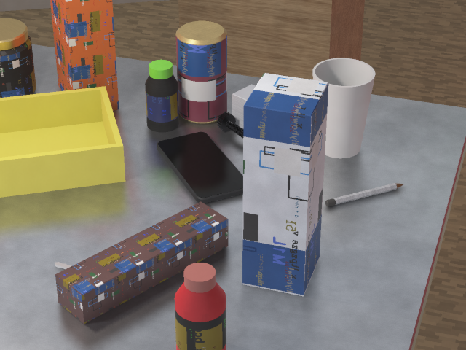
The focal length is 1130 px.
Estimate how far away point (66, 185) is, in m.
1.358
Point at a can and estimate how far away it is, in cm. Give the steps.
Location: (202, 71)
Edge pixels: (201, 21), (201, 123)
Size in pixels = 123 - 21 = 102 px
Real size ≈ 13.3 cm
Depth = focal length × real size / size in pixels = 1130 × 13.3 / 102 = 147.3 cm
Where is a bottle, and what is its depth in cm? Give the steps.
Location: (162, 97)
Edge pixels: (160, 59), (163, 132)
Size in pixels = √((163 - 160)² + (132 - 59)²) = 73 px
Real size ≈ 9.5 cm
Depth = focal length × real size / size in pixels = 1130 × 9.5 / 73 = 147.1 cm
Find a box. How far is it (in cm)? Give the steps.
Location: (283, 181)
Edge pixels: (275, 290), (287, 77)
Size in pixels = √((287 - 275)² + (290 - 77)²) = 213 px
Real size ≈ 23.0 cm
Depth = focal length × real size / size in pixels = 1130 × 23.0 / 213 = 122.0 cm
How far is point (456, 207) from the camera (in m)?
2.978
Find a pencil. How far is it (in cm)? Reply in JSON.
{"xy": [362, 194], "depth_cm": 134.1}
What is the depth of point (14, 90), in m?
1.518
